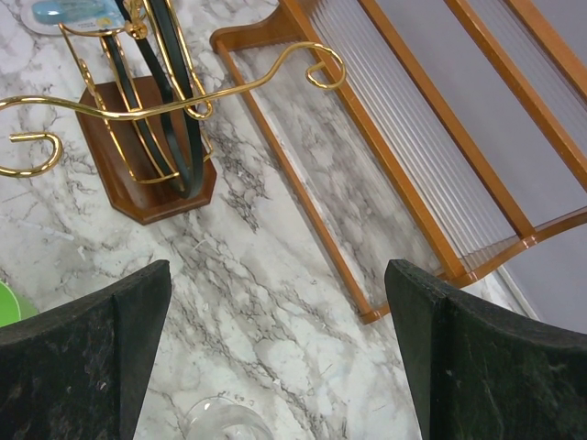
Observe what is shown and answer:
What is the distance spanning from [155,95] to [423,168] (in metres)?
0.377

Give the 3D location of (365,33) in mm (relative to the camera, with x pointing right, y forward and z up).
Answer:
(96, 491, 258)

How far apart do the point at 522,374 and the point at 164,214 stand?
438 millimetres

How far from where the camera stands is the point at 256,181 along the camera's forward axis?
20.49 inches

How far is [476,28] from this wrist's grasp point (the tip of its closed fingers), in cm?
28.9

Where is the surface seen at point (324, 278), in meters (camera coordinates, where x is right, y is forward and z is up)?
(0.040, 0.495, -0.077)

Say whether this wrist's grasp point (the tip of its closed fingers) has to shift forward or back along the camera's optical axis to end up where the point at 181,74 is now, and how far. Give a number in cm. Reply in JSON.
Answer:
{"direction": "forward", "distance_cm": 9.4}

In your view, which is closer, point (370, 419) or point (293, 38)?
point (370, 419)

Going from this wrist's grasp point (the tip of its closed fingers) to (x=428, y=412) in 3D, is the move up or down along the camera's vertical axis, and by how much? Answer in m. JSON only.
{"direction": "down", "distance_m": 0.038}

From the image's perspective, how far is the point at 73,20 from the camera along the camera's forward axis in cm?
52.4

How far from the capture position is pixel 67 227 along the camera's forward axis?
42.0cm

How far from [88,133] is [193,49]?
227 millimetres

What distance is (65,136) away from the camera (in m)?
0.461

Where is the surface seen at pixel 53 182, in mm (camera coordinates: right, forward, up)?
(-293, 434, 47)

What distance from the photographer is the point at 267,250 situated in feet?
1.590

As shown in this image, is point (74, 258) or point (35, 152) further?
point (35, 152)

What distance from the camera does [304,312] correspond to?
46.9 centimetres

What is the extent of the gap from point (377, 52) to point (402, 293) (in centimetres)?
43.7

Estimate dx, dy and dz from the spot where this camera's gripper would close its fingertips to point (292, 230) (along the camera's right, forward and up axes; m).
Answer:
(0.002, 0.358, 0.006)

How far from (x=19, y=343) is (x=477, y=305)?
0.338 ft

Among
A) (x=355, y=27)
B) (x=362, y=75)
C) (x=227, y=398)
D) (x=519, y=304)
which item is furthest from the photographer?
(x=519, y=304)

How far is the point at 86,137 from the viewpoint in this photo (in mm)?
460

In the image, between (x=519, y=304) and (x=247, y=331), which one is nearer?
(x=247, y=331)

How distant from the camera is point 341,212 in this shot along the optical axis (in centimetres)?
54.3

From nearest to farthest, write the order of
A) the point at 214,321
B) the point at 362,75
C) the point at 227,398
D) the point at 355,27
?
the point at 227,398 → the point at 214,321 → the point at 362,75 → the point at 355,27

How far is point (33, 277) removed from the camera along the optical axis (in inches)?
15.39

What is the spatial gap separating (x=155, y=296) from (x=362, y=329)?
39.8cm
